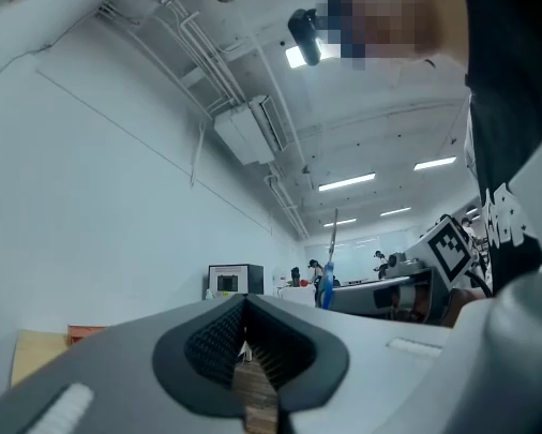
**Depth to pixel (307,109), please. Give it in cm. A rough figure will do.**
approximately 254 cm

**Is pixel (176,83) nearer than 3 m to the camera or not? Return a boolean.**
true

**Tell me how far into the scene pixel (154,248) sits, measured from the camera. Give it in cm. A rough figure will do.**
approximately 101 cm

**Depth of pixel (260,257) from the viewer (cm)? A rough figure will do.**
approximately 296 cm

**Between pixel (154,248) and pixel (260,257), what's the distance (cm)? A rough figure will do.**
approximately 213 cm

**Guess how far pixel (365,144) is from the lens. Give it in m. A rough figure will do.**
approximately 3.52 m

